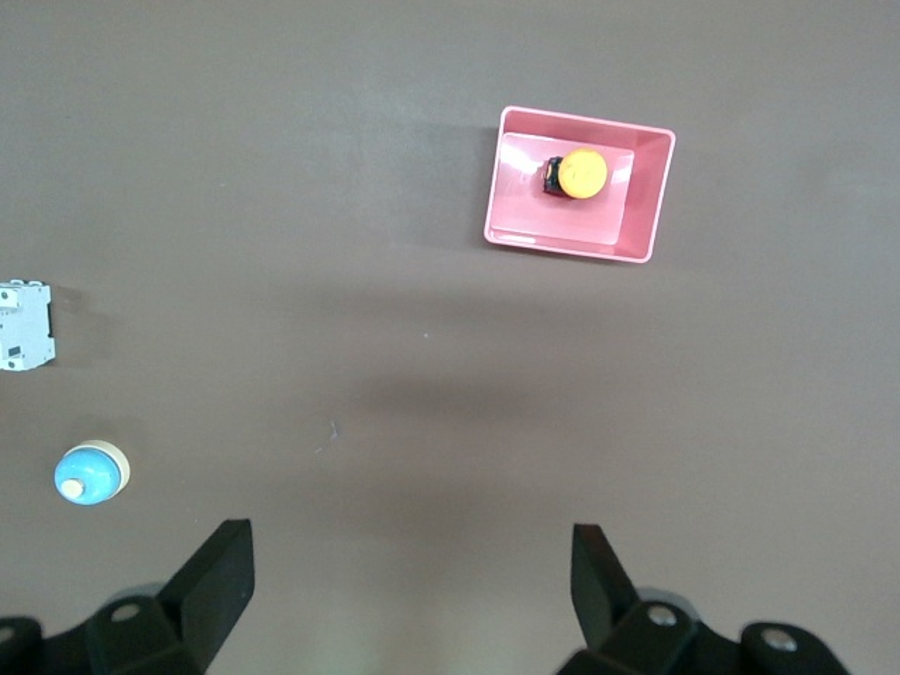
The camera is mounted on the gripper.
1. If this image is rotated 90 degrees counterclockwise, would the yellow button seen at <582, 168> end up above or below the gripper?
Above.
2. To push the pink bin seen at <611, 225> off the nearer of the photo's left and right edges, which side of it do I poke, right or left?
Left.
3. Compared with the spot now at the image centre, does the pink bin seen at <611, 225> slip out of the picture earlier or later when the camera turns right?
Later.
